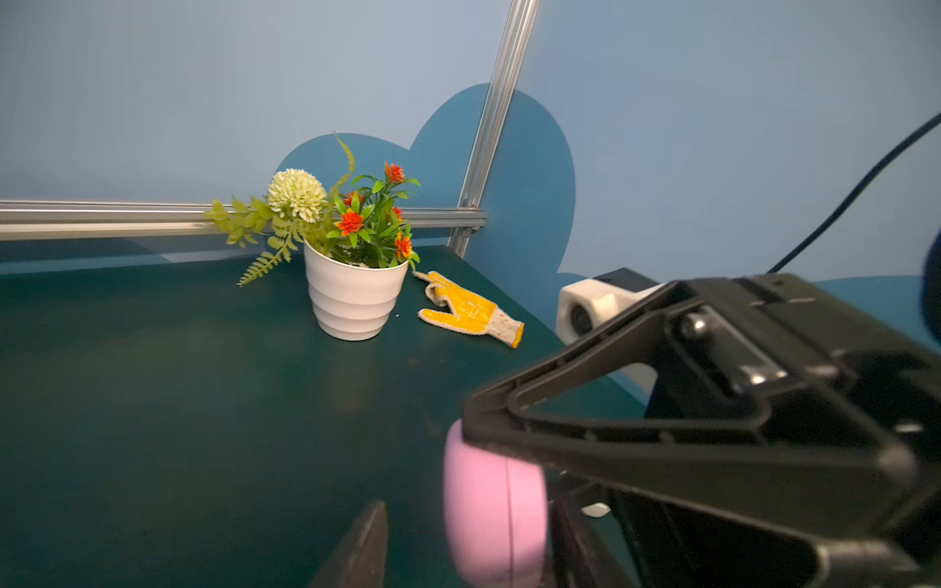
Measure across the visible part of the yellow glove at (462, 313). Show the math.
True size ≈ 17.7 cm
Edge pixels: (426, 294), (518, 343)
Size in pixels = √((518 − 426)² + (343 − 294)²) = 104 px
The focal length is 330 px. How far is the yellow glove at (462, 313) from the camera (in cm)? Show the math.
Distance = focal length × true size ÷ size in pixels = 330 × 17.7 ÷ 104 = 56.2 cm
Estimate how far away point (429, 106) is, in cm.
58.1
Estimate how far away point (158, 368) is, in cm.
33.4
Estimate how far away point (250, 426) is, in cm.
31.7
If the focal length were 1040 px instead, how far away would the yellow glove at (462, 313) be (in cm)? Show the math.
Distance = focal length × true size ÷ size in pixels = 1040 × 17.7 ÷ 104 = 177.0 cm
